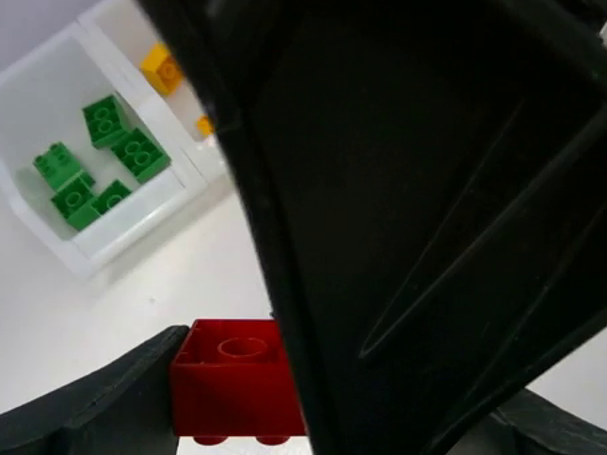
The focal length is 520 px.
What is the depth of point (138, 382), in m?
0.106
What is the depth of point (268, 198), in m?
0.061
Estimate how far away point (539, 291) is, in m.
0.075
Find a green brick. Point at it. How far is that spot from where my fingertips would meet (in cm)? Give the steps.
Where the fingertips would meet: at (300, 341), depth ≈ 14.9 cm
Green brick: at (104, 116), depth ≈ 45.5 cm
Ahead = object depth − fingertip depth = 45.5 − 14.9 = 30.6 cm
Right of the fingertips ≈ -18.4 cm
Down from the fingertips ≈ -16.2 cm
Distance = √(ahead² + right² + down²) = √(30.6² + (-18.4)² + (-16.2)²) = 39.2 cm
